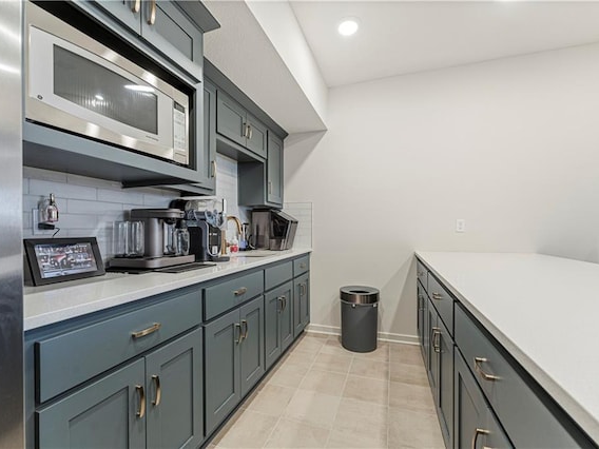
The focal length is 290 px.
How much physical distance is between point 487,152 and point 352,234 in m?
1.43

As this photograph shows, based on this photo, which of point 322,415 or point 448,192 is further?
point 448,192

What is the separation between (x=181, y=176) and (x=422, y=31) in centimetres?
210

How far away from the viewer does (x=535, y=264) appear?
1.77 meters

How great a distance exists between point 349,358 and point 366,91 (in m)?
2.57

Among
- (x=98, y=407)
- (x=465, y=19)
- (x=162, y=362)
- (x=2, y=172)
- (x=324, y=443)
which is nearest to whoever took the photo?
(x=2, y=172)

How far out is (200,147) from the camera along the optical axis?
5.32 feet

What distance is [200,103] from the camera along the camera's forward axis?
1602mm

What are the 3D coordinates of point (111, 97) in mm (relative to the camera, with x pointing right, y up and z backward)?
(-734, 496, -1160)

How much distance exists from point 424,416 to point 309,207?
6.76ft

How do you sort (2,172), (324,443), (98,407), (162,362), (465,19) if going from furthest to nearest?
(465,19) → (324,443) → (162,362) → (98,407) → (2,172)

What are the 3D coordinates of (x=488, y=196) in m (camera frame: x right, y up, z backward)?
(1.70, 0.25, -2.59)

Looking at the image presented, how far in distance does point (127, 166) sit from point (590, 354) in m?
1.49

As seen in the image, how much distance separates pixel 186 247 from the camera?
1.88 m

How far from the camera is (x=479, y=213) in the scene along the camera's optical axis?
103 inches

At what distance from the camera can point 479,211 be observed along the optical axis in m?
2.62

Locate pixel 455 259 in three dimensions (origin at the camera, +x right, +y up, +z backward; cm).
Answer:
(110, -25, -204)

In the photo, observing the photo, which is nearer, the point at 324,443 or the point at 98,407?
the point at 98,407

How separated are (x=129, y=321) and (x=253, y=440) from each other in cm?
102

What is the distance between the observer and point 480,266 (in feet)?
5.52

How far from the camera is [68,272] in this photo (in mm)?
1232

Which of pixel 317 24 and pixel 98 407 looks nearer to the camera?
pixel 98 407

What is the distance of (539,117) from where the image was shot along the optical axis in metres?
2.46
